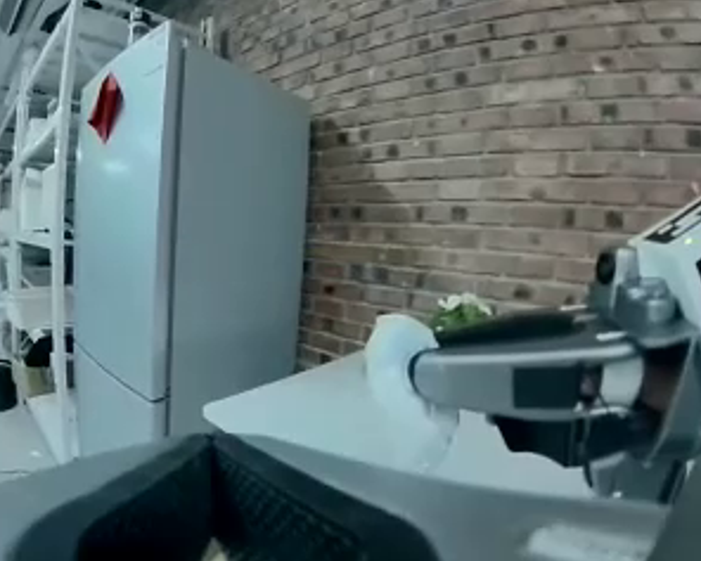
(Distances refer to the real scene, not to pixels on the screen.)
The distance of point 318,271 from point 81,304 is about 0.74 m.
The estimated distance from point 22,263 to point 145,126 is 1.58 m.
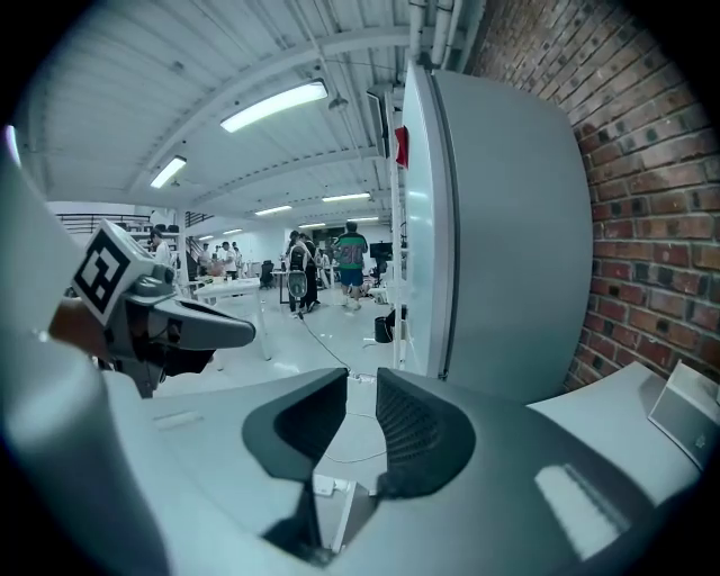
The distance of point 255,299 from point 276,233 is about 2.70 m.
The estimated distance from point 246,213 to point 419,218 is 4.47 m.
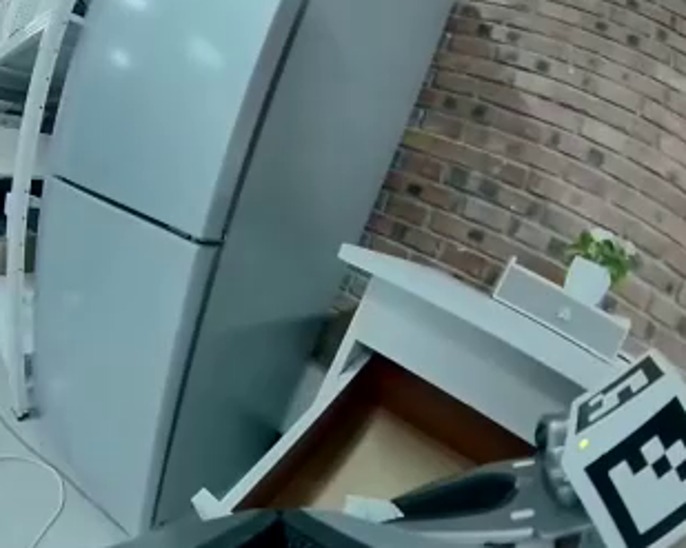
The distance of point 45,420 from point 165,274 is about 0.69 m.
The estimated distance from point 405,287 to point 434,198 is 0.63 m.
